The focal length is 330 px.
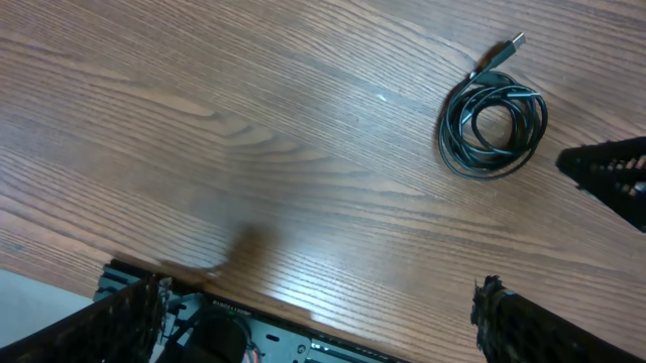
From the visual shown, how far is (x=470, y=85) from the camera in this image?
1.168ft

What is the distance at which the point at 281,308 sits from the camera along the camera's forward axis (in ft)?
1.304

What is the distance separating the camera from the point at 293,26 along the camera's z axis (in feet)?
1.130

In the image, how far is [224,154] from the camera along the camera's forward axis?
1.198 ft

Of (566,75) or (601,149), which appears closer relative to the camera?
(601,149)

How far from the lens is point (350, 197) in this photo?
0.376 meters

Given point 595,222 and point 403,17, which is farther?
point 595,222

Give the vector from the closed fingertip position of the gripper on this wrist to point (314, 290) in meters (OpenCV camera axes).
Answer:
(-0.011, 0.097, 0.299)

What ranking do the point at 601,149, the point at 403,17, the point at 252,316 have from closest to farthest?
the point at 601,149 → the point at 403,17 → the point at 252,316

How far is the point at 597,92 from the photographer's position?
0.361m

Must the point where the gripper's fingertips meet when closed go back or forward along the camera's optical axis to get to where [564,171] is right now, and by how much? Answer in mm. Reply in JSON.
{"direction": "forward", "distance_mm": 158}

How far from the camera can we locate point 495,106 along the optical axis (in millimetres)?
362

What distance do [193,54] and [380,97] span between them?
0.673 feet

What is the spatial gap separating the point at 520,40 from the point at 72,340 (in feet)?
1.404

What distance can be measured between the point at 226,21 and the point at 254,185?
17.6cm

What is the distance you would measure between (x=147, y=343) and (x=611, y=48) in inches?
19.13

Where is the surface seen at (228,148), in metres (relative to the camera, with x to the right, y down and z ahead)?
(-0.106, -0.037, 0.364)

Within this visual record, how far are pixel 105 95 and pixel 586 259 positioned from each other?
589 mm

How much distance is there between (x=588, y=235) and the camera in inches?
15.30

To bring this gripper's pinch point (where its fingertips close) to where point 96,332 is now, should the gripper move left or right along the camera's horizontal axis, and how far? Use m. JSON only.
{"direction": "left", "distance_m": 0.048}

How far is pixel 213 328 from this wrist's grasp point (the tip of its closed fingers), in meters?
0.281

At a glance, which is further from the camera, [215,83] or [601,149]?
[215,83]

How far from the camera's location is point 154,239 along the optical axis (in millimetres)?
380

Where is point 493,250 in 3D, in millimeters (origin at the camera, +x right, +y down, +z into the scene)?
(202, 82, 390)

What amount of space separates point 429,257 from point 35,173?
18.15 inches

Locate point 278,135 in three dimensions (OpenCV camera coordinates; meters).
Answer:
(-0.051, -0.051, 0.363)

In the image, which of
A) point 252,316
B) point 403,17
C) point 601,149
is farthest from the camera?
point 252,316
